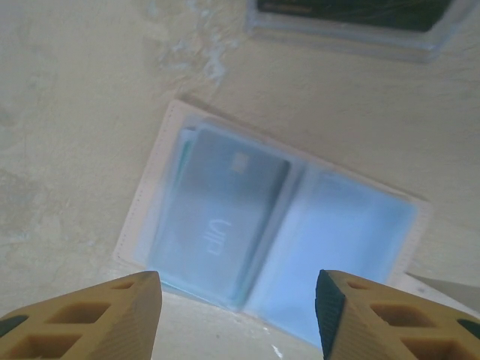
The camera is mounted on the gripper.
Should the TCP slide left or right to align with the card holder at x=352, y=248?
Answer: Right
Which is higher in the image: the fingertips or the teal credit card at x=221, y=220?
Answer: The teal credit card at x=221, y=220
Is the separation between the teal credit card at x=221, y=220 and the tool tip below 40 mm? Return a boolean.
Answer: False
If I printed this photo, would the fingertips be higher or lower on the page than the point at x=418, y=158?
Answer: Lower
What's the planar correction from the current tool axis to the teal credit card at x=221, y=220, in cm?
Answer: Left by 1.1 cm, down by 2.6 cm
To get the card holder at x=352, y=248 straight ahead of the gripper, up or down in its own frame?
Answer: Down
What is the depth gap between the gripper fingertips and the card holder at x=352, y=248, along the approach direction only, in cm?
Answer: Approximately 6.5 cm
